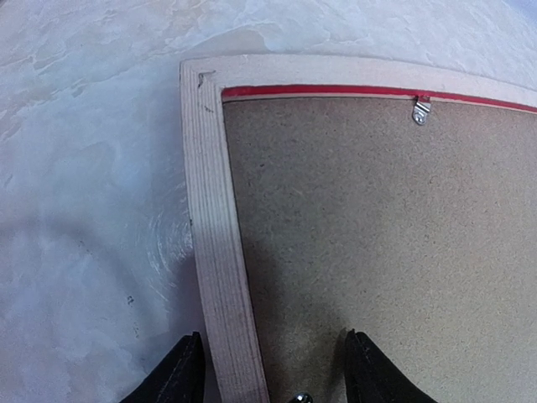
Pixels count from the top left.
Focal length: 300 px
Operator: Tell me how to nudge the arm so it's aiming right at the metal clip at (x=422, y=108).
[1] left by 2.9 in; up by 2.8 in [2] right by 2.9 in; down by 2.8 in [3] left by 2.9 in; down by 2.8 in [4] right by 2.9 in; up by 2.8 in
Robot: 4
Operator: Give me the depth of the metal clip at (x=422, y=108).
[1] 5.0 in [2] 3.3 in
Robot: 1
